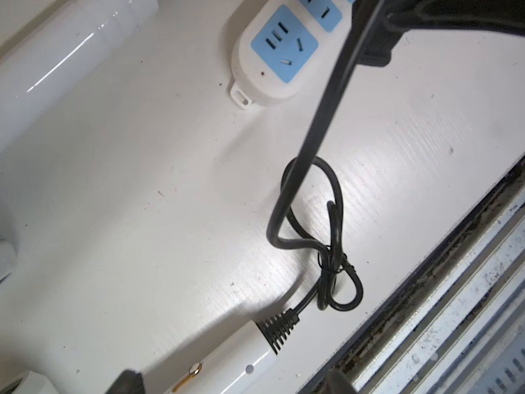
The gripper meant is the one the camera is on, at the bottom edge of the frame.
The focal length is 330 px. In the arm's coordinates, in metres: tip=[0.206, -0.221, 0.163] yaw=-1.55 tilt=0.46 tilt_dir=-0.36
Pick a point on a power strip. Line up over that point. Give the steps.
Power strip: at (295, 35)
Spot straight below the gripper: (197, 265)
Error right in the picture ≈ 0.062 m
Error up in the picture ≈ 0.143 m
Picture right, in the arm's axes = (cos(yaw), sin(yaw)) = (cos(-1.55), sin(-1.55)) = (0.021, -1.000)
Picture up, in the arm's axes = (-sin(yaw), cos(yaw)) = (1.000, 0.021)
Move = error right × picture right + error up × picture up = 0.062 × (0.021, -1.000) + 0.143 × (1.000, 0.021) = (0.144, -0.059) m
Target = tip + move = (0.206, -0.221) + (0.144, -0.059) = (0.350, -0.280) m
Length of the move = √(0.144² + (-0.059)²) = 0.156 m
Lined up to begin with (within 0.02 m)? 0.156 ≥ 0.02, so no
